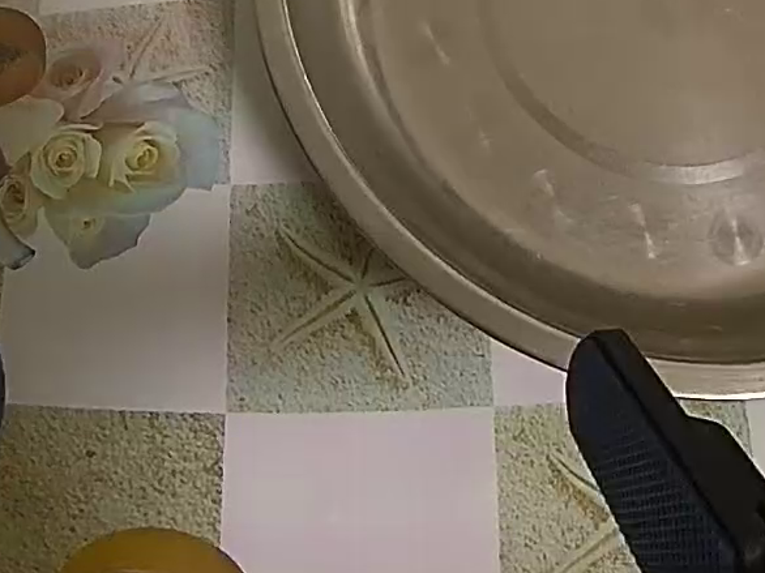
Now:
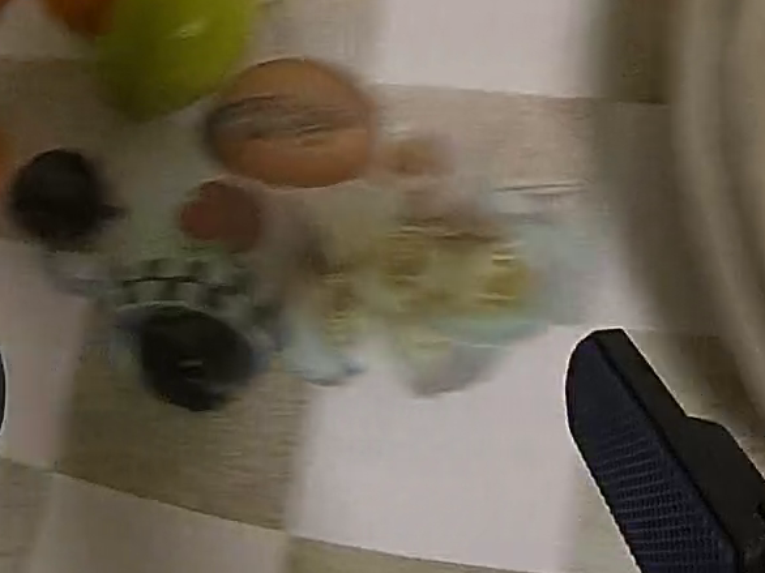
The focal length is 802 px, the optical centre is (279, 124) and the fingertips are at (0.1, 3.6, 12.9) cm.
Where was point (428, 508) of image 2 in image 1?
[102, 363]
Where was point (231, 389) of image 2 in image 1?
out of view
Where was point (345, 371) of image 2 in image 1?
[26, 255]
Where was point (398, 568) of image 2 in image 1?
[85, 421]
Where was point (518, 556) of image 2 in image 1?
[187, 399]
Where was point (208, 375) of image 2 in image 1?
out of view
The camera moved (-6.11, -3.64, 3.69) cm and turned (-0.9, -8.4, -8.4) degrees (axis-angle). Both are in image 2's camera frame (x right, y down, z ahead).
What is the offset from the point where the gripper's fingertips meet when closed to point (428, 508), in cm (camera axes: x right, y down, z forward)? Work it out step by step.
Match in image 1: (102, 363)
Lens distortion: too large to triangulate
Depth by eye ≈ 17.3 cm
Right of the camera ≈ 3.5 cm
Down from the camera ≈ 9.1 cm
Offset = (right, down, depth) − fingertips = (3.5, 9.1, 17.3) − (0.1, 3.6, 12.9) = (3.4, 5.5, 4.4) cm
Between the fingers? no
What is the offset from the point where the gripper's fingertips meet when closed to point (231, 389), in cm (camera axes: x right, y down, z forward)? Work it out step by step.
Match in image 1: out of view, so can't triangulate
Depth by eye ≈ 18.6 cm
Right of the camera ≈ -1.2 cm
Down from the camera ≈ 6.4 cm
Offset = (right, down, depth) − fingertips = (-1.2, 6.4, 18.6) − (0.1, 3.6, 12.9) = (-1.3, 2.8, 5.7) cm
Between the fingers? no
